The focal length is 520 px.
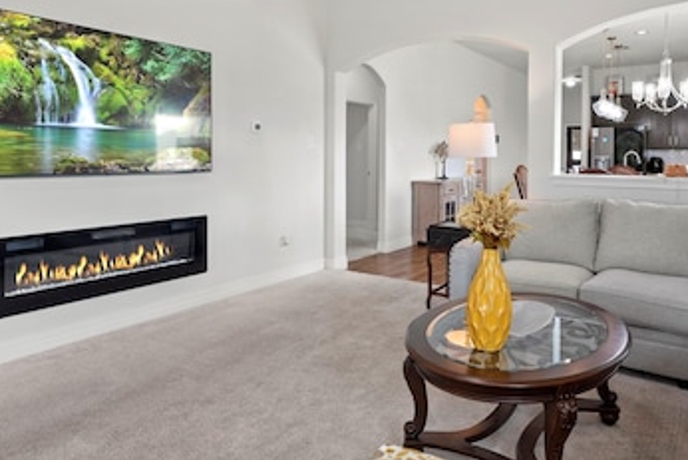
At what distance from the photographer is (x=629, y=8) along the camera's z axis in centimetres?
356

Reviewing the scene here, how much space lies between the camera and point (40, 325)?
11.4 feet

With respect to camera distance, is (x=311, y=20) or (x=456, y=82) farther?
(x=456, y=82)

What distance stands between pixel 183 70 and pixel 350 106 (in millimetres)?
3591

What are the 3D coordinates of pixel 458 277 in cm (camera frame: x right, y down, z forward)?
(80, 30, 362)

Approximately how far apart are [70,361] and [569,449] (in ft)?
9.06

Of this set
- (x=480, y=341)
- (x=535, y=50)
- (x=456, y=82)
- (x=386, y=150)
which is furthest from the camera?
(x=456, y=82)

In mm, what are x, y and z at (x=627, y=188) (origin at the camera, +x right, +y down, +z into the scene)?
(2135, -327, 3783)

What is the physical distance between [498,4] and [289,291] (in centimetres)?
309

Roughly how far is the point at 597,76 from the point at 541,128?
670cm

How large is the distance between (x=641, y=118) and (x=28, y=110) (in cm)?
929

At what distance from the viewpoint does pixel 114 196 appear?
3733 millimetres

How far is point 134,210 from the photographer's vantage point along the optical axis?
3.87 meters

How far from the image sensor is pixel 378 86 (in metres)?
6.64

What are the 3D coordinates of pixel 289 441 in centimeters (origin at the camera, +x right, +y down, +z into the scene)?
(-22, 88, 240)

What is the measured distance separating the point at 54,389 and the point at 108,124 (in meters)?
1.65

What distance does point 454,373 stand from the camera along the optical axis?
186cm

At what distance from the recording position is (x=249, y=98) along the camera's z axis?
460cm

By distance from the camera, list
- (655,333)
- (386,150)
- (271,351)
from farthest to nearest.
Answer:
(386,150)
(271,351)
(655,333)

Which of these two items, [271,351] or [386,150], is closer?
[271,351]

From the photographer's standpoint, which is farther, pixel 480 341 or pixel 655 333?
pixel 655 333

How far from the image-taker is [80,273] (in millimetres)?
3602

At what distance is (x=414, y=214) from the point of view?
733 centimetres
